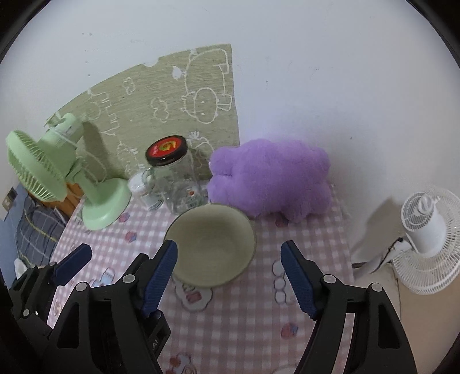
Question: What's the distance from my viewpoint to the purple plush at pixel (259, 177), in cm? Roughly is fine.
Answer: roughly 28 cm

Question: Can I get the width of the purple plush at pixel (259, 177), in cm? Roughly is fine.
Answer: roughly 12 cm

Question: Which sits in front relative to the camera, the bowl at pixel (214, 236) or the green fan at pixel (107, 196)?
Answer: the bowl

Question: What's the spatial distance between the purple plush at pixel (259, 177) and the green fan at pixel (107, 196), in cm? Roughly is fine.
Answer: roughly 38 cm

